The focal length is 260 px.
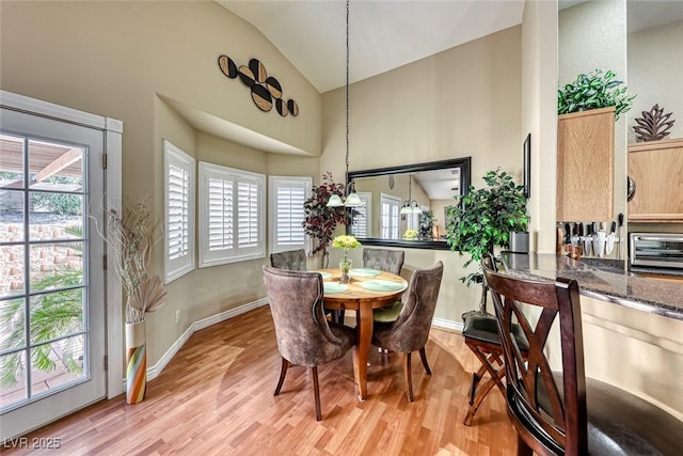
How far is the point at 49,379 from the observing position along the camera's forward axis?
5.85 ft

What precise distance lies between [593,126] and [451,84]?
191 centimetres

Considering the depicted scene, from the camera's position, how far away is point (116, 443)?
1624mm

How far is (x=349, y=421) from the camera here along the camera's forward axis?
183 centimetres

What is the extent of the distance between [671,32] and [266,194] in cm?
520

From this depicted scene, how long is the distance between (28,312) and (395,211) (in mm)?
3648

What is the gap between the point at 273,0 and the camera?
287 cm

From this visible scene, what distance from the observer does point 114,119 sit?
6.67ft

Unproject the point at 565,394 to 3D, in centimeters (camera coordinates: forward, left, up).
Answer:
(66, -58, -43)

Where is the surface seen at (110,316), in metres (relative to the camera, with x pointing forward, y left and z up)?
(2.03, 1.81, -0.70)

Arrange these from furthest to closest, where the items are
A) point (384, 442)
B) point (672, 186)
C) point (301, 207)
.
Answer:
point (301, 207)
point (672, 186)
point (384, 442)

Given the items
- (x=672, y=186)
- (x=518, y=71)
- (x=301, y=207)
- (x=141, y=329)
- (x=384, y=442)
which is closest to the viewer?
(x=384, y=442)

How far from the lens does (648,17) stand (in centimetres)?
269

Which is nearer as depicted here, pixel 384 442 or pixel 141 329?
pixel 384 442

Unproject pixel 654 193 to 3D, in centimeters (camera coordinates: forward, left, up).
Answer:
(248, -301, 33)

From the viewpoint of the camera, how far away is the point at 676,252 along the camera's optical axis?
230 centimetres

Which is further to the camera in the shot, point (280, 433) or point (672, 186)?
point (672, 186)

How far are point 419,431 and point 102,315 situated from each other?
249 centimetres

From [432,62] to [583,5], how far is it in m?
1.49

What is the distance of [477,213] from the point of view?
260cm

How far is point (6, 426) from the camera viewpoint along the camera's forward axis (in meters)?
1.59

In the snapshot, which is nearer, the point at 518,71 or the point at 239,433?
the point at 239,433

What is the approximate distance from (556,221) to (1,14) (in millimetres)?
3923
